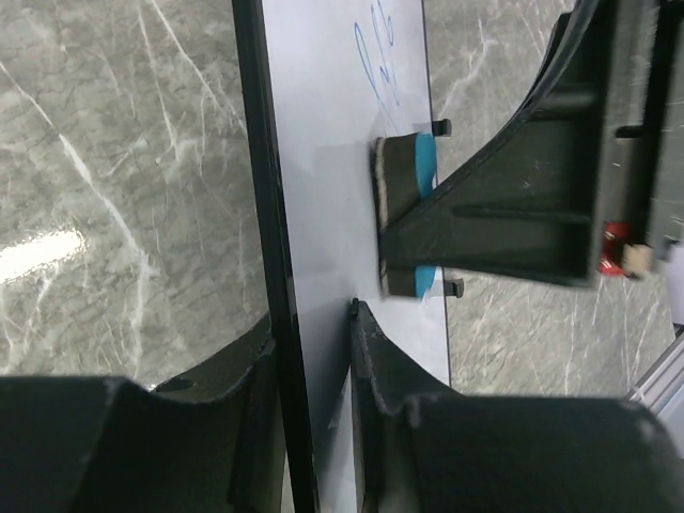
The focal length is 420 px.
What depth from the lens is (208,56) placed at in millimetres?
294

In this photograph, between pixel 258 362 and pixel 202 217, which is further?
pixel 202 217

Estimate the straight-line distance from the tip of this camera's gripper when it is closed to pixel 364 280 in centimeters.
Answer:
2.5

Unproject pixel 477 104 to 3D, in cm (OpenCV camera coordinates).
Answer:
(13.8, -15.6, 42.0)

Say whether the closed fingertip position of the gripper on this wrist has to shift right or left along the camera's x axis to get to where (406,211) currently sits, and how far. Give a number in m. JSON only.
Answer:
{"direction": "right", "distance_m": 0.034}

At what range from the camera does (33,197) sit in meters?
0.25

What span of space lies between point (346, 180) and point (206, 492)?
4.49 inches

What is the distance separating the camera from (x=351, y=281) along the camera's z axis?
0.15 metres

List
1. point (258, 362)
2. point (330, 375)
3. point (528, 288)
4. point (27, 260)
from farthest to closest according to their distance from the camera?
1. point (528, 288)
2. point (27, 260)
3. point (330, 375)
4. point (258, 362)

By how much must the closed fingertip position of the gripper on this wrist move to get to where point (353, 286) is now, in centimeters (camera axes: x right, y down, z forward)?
(1.1, -0.7, 0.5)

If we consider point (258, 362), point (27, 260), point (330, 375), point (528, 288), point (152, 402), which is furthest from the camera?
point (528, 288)

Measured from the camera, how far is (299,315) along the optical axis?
0.377ft

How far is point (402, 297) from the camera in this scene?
7.49 inches

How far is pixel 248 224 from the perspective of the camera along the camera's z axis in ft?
1.03

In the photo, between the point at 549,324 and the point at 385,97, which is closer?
the point at 385,97

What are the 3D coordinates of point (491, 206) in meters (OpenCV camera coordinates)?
(0.059, -0.021, 0.164)

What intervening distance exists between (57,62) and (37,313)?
0.504ft

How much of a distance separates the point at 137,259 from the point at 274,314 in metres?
0.21

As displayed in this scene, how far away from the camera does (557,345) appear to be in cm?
50.7

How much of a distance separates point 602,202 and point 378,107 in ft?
0.34

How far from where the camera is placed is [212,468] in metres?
0.06

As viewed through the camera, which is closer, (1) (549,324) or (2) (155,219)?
(2) (155,219)

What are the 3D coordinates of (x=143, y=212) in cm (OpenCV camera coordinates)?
(-13.2, -3.2, 27.9)

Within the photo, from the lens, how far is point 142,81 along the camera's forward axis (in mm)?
274

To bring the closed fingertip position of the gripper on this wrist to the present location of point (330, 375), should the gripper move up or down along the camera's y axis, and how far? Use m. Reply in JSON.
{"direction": "down", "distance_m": 0.019}

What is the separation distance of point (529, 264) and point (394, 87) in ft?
0.41

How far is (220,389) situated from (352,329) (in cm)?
6.4
